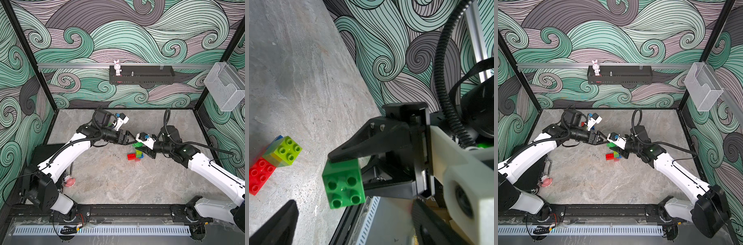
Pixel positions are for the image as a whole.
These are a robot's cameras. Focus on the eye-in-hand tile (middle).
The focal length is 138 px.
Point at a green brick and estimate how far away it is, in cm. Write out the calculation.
Position in the image: (343, 186)
Edges: (324, 186), (361, 180)
Size in the image = √((361 − 324)² + (186 − 180)²) = 37 px
Real size ≈ 3.3 cm
Distance from the camera = focal length × real size ÷ size in the image = 138 × 3.3 ÷ 37 = 12.3 cm
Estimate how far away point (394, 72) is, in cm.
64.4
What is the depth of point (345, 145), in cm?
15.3
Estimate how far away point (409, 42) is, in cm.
56.4
